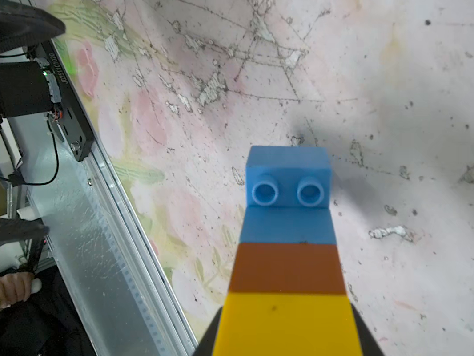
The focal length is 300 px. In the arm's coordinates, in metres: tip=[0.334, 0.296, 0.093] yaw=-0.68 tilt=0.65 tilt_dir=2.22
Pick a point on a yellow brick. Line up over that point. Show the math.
Yellow brick: pixel (287, 355)
Where the gripper would land: (374, 216)
Offset right in the image ≈ 0.016 m (as if seen from straight overhead; perspective puts the point's pixel left of the landing spot)
Offset up in the image ≈ 0.020 m (as if seen from straight overhead; perspective puts the point's pixel below the landing spot)
Image right, in the arm's axes = (cos(yaw), sin(yaw)) = (cos(-0.68), sin(-0.68)) = (0.778, -0.629)
Image up, in the arm's axes = (-sin(yaw), cos(yaw)) = (0.629, 0.778)
Move = offset right · image right + offset up · image up = 0.016 · (0.778, -0.629) + 0.020 · (0.629, 0.778) = (0.025, 0.005) m
Target = tip + move = (0.334, 0.296) + (0.025, 0.005) = (0.359, 0.301) m
Length of the move = √(0.025² + 0.005²) = 0.025 m
Lined up already (within 0.02 m)? 0.025 ≥ 0.02, so no
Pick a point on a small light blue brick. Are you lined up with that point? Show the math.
Small light blue brick: pixel (281, 167)
Where the gripper would land: (374, 216)
Offset right in the image ≈ -0.017 m
Offset up in the image ≈ 0.039 m
Image right, in the arm's axes = (cos(yaw), sin(yaw)) = (cos(-0.68), sin(-0.68)) = (0.778, -0.629)
Image up, in the arm's axes = (-sin(yaw), cos(yaw)) = (0.629, 0.778)
Move = offset right · image right + offset up · image up = -0.017 · (0.778, -0.629) + 0.039 · (0.629, 0.778) = (0.011, 0.041) m
Target = tip + move = (0.334, 0.296) + (0.011, 0.041) = (0.345, 0.337) m
Length of the move = √(0.011² + 0.041²) = 0.042 m
Lined up (within 0.02 m)? 0.042 ≥ 0.02, so no
